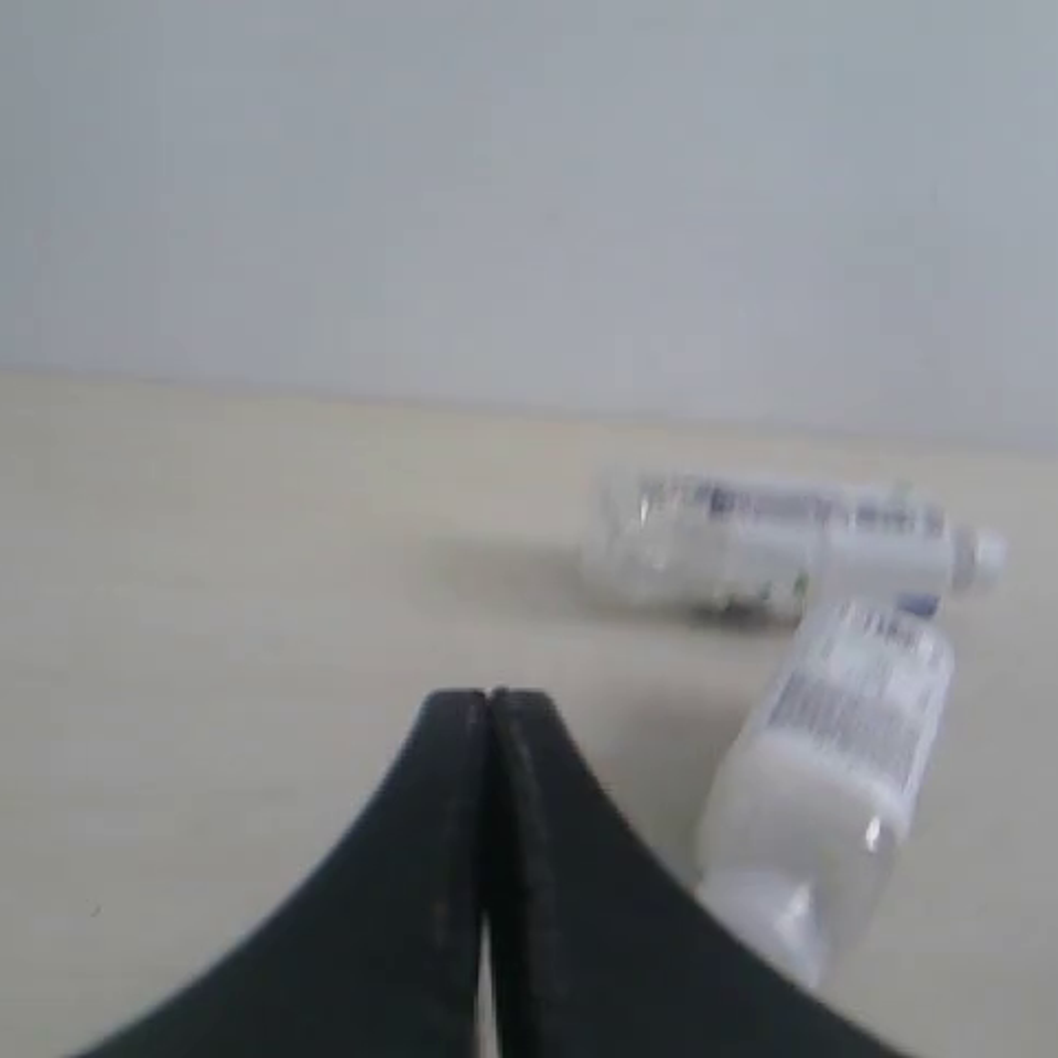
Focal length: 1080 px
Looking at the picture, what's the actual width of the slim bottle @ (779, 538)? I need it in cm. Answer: 6.5
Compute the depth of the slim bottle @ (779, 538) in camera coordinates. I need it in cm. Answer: 50.4
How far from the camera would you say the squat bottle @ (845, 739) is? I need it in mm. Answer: 363
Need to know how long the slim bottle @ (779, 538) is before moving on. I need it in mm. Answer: 212
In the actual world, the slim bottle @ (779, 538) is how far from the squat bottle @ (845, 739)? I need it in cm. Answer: 15.4
